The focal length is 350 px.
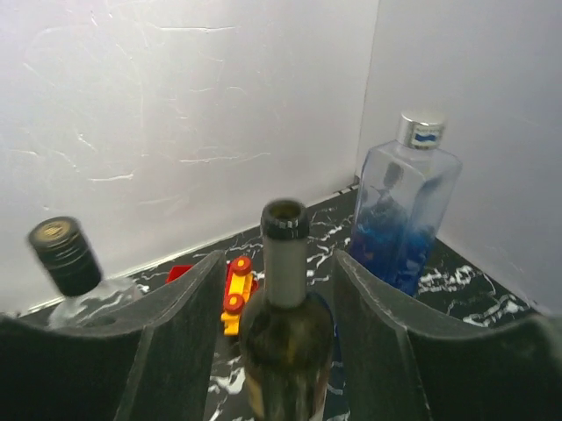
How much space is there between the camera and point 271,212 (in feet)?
0.651

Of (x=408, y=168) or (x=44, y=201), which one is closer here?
(x=408, y=168)

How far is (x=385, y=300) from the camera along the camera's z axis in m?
0.090

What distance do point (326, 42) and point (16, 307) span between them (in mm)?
624

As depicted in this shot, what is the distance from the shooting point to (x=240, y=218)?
67.1 cm

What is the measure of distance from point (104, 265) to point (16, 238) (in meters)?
0.123

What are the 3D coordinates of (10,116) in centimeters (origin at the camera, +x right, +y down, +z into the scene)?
(-31.7, -11.5, 39.9)

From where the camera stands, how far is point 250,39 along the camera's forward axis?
1.633ft

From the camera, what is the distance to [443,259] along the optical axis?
0.568 metres

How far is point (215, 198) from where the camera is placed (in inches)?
24.22

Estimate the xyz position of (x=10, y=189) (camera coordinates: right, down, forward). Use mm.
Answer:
(-349, -31, 438)

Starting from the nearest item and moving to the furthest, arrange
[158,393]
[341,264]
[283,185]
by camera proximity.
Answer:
[158,393], [341,264], [283,185]

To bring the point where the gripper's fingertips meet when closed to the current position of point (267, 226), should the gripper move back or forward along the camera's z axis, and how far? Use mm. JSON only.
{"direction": "forward", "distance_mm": 48}

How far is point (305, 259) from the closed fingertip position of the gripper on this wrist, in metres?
0.057

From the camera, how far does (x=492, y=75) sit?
458mm

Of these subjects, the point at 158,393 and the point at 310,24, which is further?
the point at 310,24

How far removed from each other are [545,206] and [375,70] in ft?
1.179

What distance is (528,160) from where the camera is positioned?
0.452 meters

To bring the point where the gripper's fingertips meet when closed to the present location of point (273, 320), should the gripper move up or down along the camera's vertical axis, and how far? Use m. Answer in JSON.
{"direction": "down", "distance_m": 0.054}

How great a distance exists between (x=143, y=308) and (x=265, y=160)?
0.558m

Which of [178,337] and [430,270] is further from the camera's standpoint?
[430,270]

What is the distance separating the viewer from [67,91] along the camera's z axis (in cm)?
41.4

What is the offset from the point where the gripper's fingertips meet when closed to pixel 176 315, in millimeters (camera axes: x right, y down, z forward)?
(-23, 4, -69)

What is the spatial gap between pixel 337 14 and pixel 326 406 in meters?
0.564

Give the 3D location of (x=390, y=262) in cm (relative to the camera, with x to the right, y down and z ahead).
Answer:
(10.1, 4.5, 31.8)

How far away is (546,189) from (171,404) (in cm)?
52.5

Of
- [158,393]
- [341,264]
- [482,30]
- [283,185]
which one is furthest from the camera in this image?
[283,185]
